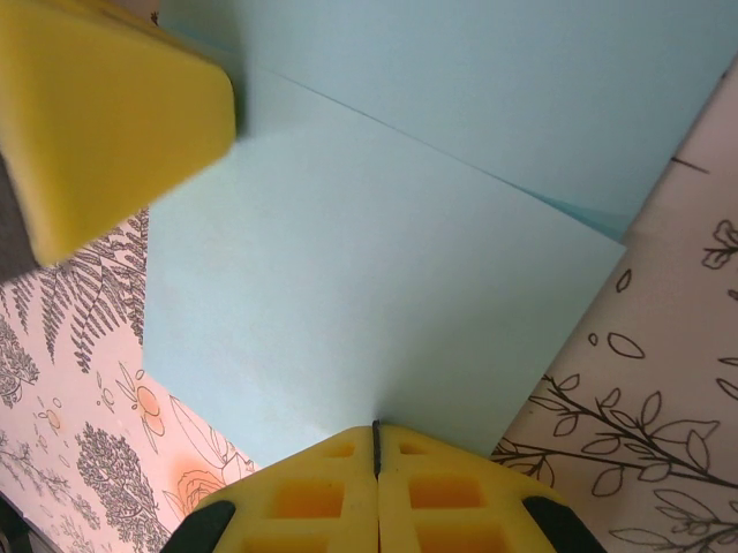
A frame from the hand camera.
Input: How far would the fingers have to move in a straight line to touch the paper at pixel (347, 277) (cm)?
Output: approximately 3.7 cm
